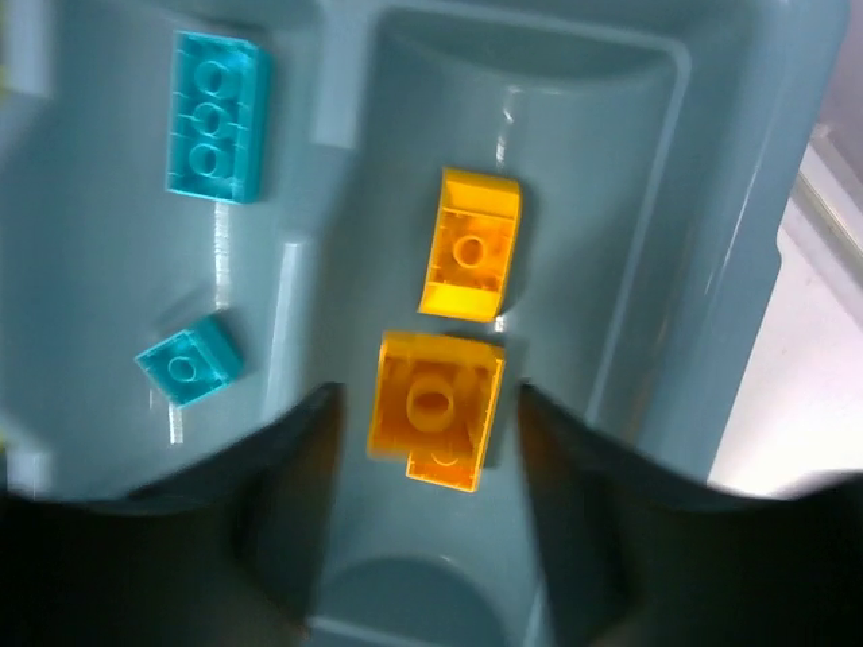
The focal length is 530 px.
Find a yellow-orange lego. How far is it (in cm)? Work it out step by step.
Pixel: (480, 205)
Endpoints: (459, 318), (485, 176)
Apparent span = sqrt((485 - 459)**2 + (318 - 176)**2) = 144 px
Physical span ~ 5.9 cm
Distance from the camera = focal length * physical span / apparent span = 530 * 5.9 / 144 = 21.7 cm
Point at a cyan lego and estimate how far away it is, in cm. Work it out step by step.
Pixel: (220, 73)
Endpoints: (210, 199), (224, 37)
Apparent span = sqrt((224 - 210)**2 + (199 - 37)**2) = 163 px
Physical span ~ 6.4 cm
Distance from the camera = focal length * physical span / apparent span = 530 * 6.4 / 163 = 20.8 cm
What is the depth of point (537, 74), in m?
0.21
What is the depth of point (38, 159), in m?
0.20
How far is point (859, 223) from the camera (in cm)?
22.2
